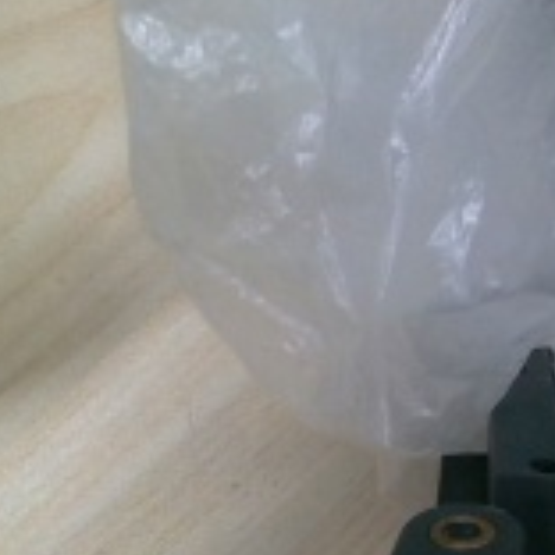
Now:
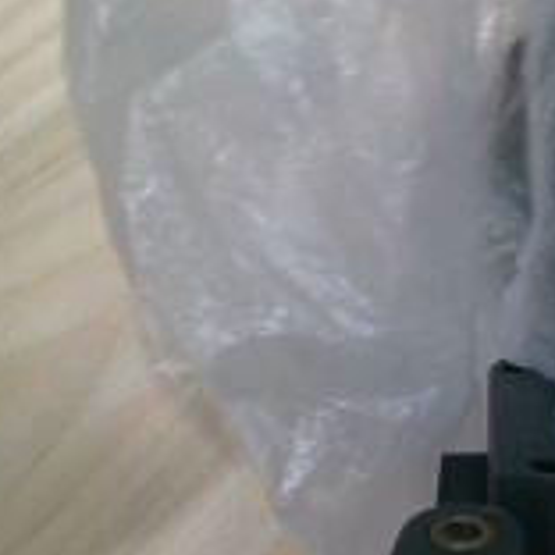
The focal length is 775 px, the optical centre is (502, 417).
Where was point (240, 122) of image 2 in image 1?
out of view
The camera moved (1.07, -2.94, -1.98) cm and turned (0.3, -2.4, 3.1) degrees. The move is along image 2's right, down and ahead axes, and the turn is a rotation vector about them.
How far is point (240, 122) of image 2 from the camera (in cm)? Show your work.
Match in image 1: out of view, so can't triangulate
Estimated depth ≈ 13.4 cm
